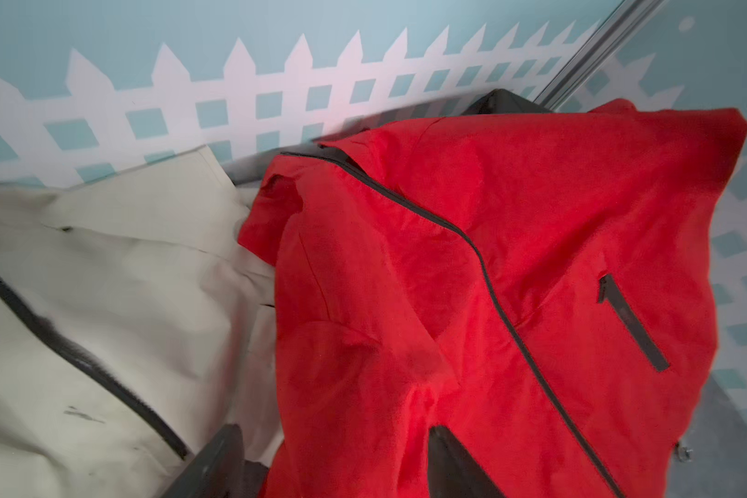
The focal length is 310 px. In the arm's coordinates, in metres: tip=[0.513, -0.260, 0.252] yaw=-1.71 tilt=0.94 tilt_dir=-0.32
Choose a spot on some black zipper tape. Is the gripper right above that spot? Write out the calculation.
Black zipper tape: pixel (609, 291)
Where the gripper would land: (279, 434)
Gap right in the picture ≈ 0.325 m
Gap up in the picture ≈ 0.122 m
Picture right, in the arm's axes = (cos(yaw), sin(yaw)) = (cos(-1.71), sin(-1.71)) = (-0.139, -0.990)
Picture up, in the arm's axes = (-sin(yaw), cos(yaw)) = (0.990, -0.139)
Move = gap right × picture right + gap up × picture up = 0.325 × (-0.139, -0.990) + 0.122 × (0.990, -0.139) = (0.076, -0.339) m
New position = tip + move = (0.513, -0.260) + (0.076, -0.339) = (0.589, -0.599) m
Length of the move = √(0.076² + (-0.339)²) = 0.347 m
Lined up (within 0.02 m)? 0.347 ≥ 0.02, so no
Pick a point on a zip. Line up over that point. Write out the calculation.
Zip: pixel (335, 156)
Where the gripper would land: (279, 434)
Gap right in the picture ≈ 0.040 m
Gap up in the picture ≈ 0.255 m
Picture right, in the arm's axes = (cos(yaw), sin(yaw)) = (cos(-1.71), sin(-1.71)) = (-0.139, -0.990)
Picture up, in the arm's axes = (-sin(yaw), cos(yaw)) = (0.990, -0.139)
Move = gap right × picture right + gap up × picture up = 0.040 × (-0.139, -0.990) + 0.255 × (0.990, -0.139) = (0.247, -0.075) m
New position = tip + move = (0.513, -0.260) + (0.247, -0.075) = (0.760, -0.335) m
Length of the move = √(0.247² + (-0.075)²) = 0.258 m
Lined up to begin with (within 0.02 m)? 0.258 ≥ 0.02, so no
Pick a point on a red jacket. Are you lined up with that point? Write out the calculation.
Red jacket: pixel (446, 245)
Where the gripper would land: (279, 434)
Gap right in the picture ≈ 0.149 m
Gap up in the picture ≈ 0.157 m
Picture right, in the arm's axes = (cos(yaw), sin(yaw)) = (cos(-1.71), sin(-1.71)) = (-0.139, -0.990)
Picture up, in the arm's axes = (-sin(yaw), cos(yaw)) = (0.990, -0.139)
Move = gap right × picture right + gap up × picture up = 0.149 × (-0.139, -0.990) + 0.157 × (0.990, -0.139) = (0.135, -0.169) m
New position = tip + move = (0.513, -0.260) + (0.135, -0.169) = (0.648, -0.429) m
Length of the move = √(0.135² + (-0.169)²) = 0.216 m
Lined up (within 0.02 m)? 0.216 ≥ 0.02, so no
